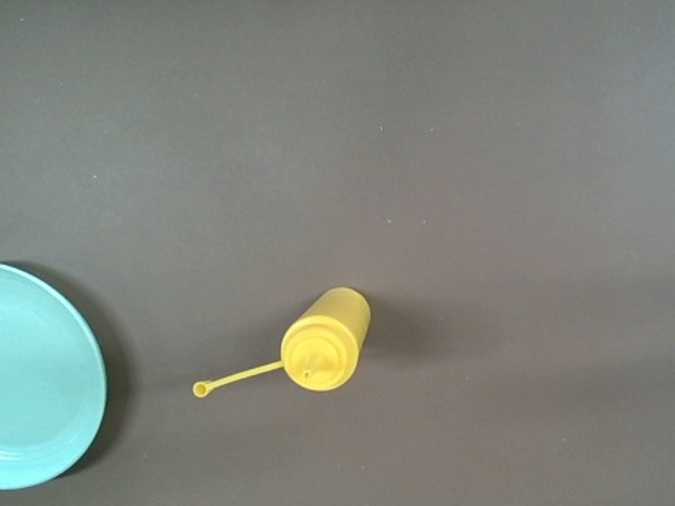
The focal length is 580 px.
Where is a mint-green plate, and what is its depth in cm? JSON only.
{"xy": [17, 356], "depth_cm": 49.2}
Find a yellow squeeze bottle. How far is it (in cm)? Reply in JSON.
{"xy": [321, 347], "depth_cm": 34.1}
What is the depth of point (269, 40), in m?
0.447
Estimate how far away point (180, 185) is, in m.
0.469
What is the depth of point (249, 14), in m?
0.444
